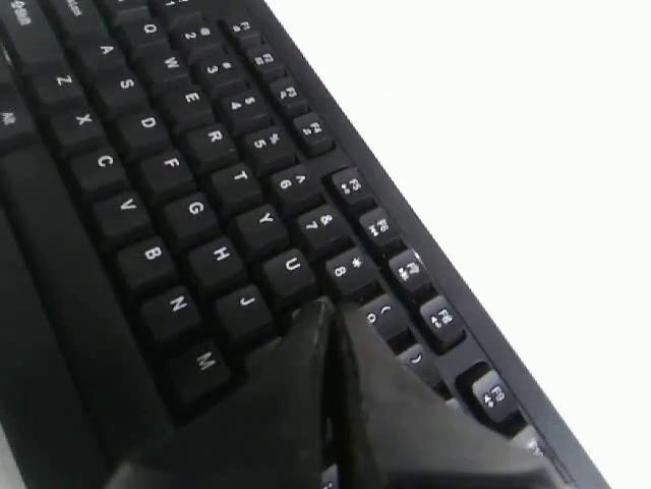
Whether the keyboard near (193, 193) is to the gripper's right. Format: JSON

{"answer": false}

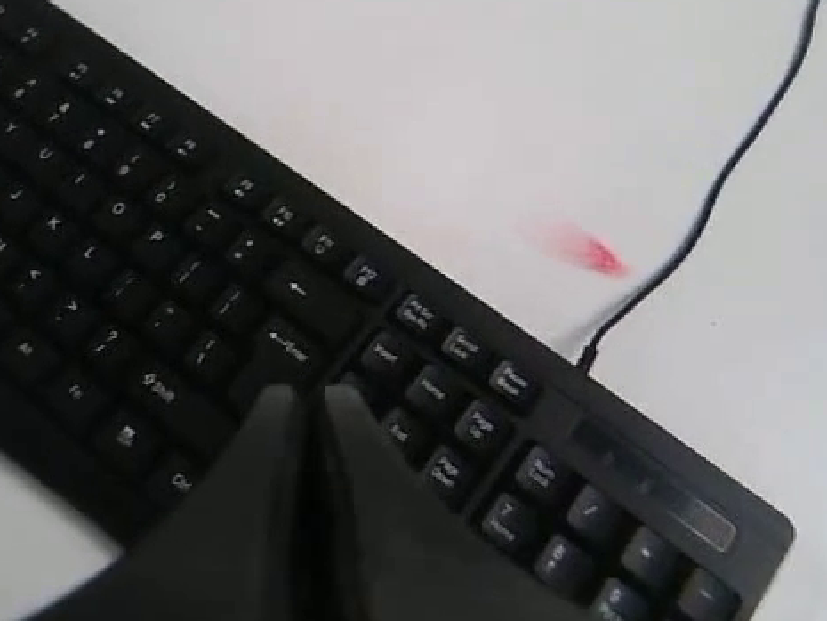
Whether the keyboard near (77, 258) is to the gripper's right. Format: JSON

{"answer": false}

